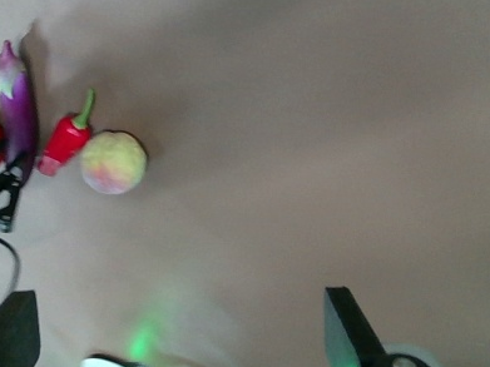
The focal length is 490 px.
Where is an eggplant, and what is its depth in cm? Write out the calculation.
Pixel: (11, 79)
Edges: (2, 114), (36, 108)
Size in the image = √((36 - 2)² + (114 - 108)²) = 35 px
Physical size ≈ 4.4 cm
Depth = focal length · physical size / size in the image = 490 · 4.4 / 35 = 61.6 cm
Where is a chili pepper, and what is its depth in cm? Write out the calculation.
Pixel: (73, 130)
Edges: (57, 122), (83, 146)
Size in the image = √((83 - 57)² + (146 - 122)²) = 35 px
Physical size ≈ 4.3 cm
Depth = focal length · physical size / size in the image = 490 · 4.3 / 35 = 60.2 cm
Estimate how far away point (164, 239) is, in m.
0.721
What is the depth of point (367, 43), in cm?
44.1
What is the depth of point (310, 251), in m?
0.641
